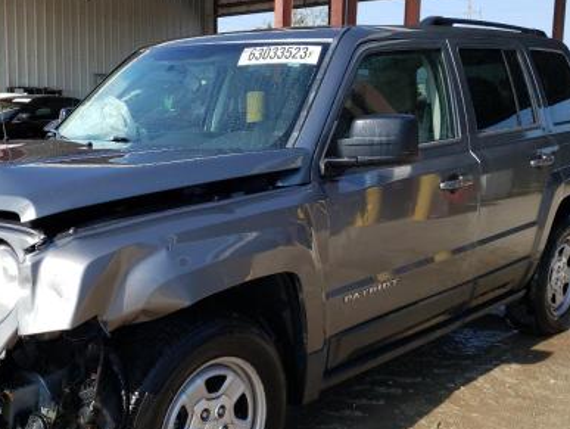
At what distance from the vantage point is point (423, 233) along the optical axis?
359 centimetres

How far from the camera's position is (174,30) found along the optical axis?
84.4ft

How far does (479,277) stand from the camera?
13.7 feet

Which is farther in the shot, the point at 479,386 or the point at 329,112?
the point at 479,386

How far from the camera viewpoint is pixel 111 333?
7.44ft

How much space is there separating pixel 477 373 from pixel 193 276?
257 centimetres

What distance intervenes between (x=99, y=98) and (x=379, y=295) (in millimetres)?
1872

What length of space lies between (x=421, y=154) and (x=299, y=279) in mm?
1091

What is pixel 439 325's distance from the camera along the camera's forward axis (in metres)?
3.95

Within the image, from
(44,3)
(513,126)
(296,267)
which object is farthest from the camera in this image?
(44,3)

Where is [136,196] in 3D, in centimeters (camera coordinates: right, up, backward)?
(-49, 6, -241)

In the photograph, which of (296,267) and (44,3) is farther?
(44,3)

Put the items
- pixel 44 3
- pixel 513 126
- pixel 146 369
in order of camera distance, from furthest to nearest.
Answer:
pixel 44 3, pixel 513 126, pixel 146 369

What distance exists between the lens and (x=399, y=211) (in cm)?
342

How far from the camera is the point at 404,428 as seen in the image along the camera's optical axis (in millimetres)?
3649

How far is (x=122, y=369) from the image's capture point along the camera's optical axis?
2.38 meters

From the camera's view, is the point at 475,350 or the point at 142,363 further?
the point at 475,350

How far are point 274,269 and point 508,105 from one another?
2.31m

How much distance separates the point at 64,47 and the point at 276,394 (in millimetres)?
21711

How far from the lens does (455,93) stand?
3.93 m

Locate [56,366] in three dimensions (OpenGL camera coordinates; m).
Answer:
(-0.74, -0.49, -2.35)

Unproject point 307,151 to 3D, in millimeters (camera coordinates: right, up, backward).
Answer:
(87, 253, -2999)

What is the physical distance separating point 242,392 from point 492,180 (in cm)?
200
